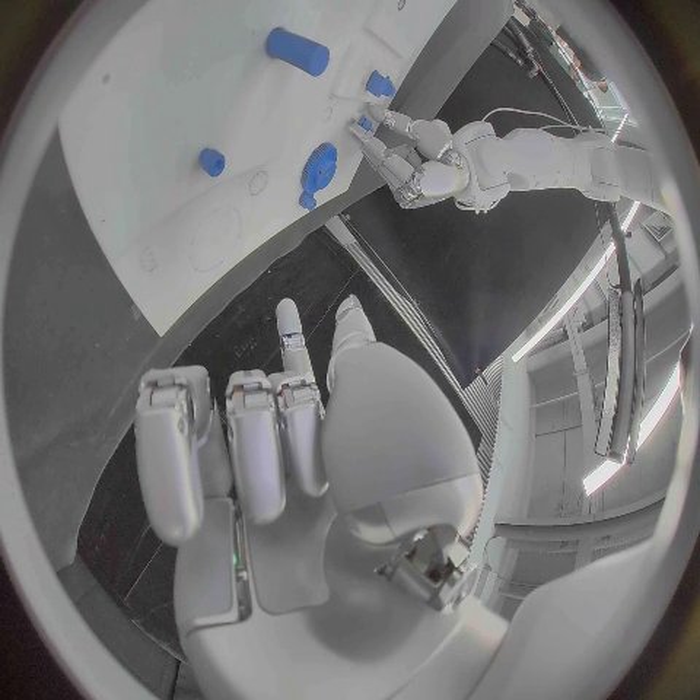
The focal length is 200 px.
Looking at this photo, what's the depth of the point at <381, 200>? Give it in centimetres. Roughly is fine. Depth: 92 centimetres.
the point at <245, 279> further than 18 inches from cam No
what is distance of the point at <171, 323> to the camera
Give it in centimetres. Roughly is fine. Estimated at 17 centimetres.
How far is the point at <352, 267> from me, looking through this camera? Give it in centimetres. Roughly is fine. Depth: 94 centimetres.
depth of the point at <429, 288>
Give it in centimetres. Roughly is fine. About 102 centimetres.
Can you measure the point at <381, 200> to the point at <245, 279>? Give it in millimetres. The distance is about 913 millimetres.
